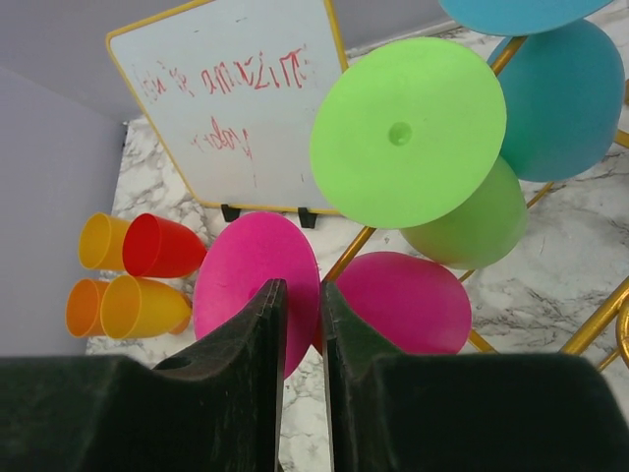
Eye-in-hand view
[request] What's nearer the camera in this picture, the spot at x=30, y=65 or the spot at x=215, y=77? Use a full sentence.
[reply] Between the spot at x=30, y=65 and the spot at x=215, y=77, the one closer to the camera is the spot at x=215, y=77.
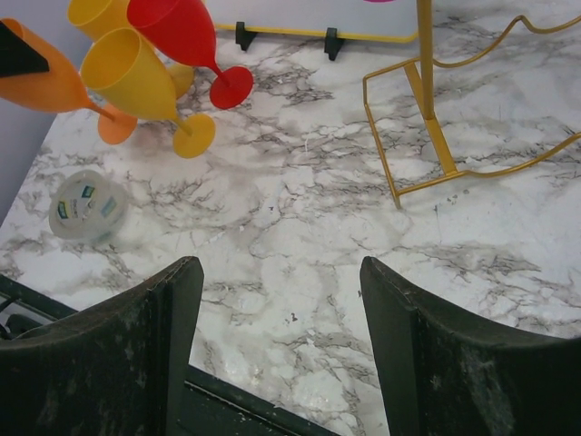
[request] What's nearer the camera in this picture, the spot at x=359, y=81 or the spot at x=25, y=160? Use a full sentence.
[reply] Between the spot at x=359, y=81 and the spot at x=25, y=160, the one closer to the camera is the spot at x=359, y=81.
